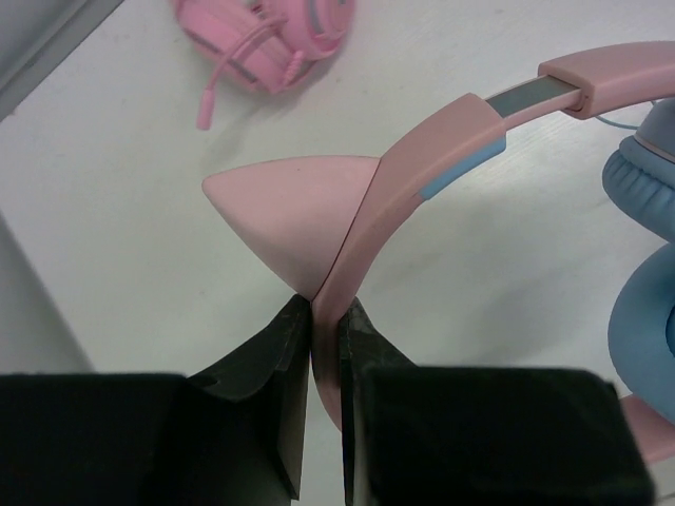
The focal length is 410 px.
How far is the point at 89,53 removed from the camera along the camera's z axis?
44.9 centimetres

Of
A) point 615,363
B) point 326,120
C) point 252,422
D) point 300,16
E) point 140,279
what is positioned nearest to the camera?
point 252,422

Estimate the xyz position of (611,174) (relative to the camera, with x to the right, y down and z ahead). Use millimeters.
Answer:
(82, -25, 124)

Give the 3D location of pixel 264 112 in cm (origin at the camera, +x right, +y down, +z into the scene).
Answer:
(-7.6, -14.6, 41.1)

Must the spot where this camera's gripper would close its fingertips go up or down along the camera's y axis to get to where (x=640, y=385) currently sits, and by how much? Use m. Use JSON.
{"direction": "down", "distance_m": 0.034}

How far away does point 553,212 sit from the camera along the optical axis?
1.183 feet

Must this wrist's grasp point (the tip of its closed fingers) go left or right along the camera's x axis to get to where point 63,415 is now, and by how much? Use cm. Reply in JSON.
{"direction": "left", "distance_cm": 1.6}

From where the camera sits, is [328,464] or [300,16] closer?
[300,16]

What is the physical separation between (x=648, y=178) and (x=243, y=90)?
15.06 inches

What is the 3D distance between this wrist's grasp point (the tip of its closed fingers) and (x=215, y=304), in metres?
0.324

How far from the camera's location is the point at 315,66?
39.3 centimetres

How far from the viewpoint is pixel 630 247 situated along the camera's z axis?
349 mm

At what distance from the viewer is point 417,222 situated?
0.388m

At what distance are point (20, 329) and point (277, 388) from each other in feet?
1.982

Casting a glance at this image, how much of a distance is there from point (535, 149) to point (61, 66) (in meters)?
0.509

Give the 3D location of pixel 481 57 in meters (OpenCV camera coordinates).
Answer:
(0.125, -0.178, 0.361)

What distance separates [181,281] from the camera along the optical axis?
1.483 ft

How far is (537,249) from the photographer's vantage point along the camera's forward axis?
367 millimetres

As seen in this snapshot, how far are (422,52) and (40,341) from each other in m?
0.565

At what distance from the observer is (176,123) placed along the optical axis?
1.424 ft

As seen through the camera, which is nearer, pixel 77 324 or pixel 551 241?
pixel 551 241

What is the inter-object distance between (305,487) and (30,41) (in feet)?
1.998

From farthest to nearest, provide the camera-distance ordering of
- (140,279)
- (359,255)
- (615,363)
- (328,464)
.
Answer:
(140,279) > (328,464) > (615,363) > (359,255)

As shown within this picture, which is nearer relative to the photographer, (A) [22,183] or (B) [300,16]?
(B) [300,16]

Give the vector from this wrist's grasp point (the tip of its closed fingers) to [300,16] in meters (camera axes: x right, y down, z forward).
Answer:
(-0.024, -0.198, 0.157)

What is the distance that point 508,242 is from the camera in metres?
0.372

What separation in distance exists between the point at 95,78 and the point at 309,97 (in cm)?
25.0
